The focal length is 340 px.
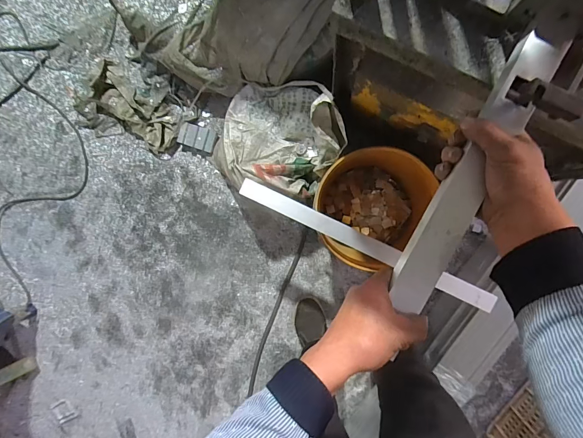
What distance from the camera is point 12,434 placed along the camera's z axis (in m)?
1.249

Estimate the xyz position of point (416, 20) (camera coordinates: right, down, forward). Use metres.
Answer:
(0.153, -0.242, 0.419)

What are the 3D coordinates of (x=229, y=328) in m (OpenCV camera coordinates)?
(-0.218, 0.381, 1.197)

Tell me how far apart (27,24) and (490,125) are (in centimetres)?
152.2

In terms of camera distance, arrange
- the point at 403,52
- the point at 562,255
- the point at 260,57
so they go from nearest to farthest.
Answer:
the point at 562,255, the point at 403,52, the point at 260,57

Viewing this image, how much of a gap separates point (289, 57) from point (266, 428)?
0.843 meters

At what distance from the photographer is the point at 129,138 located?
1.183 metres

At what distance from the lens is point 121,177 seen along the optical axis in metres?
1.200

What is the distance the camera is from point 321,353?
33.7 cm

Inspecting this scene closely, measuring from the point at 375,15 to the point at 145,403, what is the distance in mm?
1354

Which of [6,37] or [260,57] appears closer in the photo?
[260,57]

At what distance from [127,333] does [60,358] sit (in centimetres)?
26.5

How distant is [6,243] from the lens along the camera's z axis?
1218 mm

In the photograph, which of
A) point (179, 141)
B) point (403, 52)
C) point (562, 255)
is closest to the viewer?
point (562, 255)

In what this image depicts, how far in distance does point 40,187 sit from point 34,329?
50.3cm

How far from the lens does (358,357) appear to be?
0.330 metres

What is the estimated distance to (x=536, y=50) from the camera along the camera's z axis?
0.354m

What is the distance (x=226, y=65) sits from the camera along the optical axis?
1022 mm

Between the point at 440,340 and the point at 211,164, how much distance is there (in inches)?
34.93

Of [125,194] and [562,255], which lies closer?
[562,255]

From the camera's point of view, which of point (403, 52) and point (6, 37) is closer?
point (403, 52)

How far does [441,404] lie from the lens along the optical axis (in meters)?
0.658

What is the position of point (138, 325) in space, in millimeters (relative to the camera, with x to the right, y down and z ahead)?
(-541, 375, 1212)
